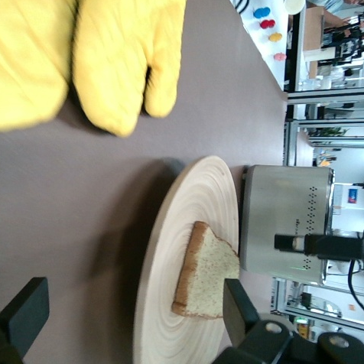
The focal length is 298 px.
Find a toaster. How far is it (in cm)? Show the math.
Position in the image: (286, 222)
Edges: (282, 278), (289, 167)
Span in the image = √((289 − 282)² + (278 − 167)²) = 111 px
Actual span ≈ 23.5 cm
Depth = focal length × actual span / span in the image = 298 × 23.5 / 111 = 63.1 cm
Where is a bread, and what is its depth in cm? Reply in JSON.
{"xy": [210, 271], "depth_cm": 38.2}
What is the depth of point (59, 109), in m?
0.199
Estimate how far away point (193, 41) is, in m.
0.386
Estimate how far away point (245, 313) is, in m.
0.117
